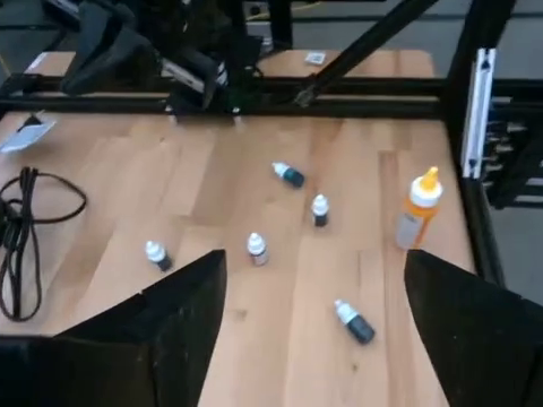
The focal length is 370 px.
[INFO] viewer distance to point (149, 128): 589mm
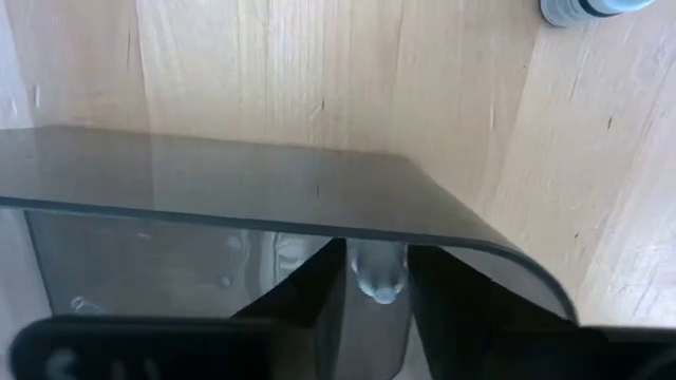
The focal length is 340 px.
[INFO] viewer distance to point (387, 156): 128mm
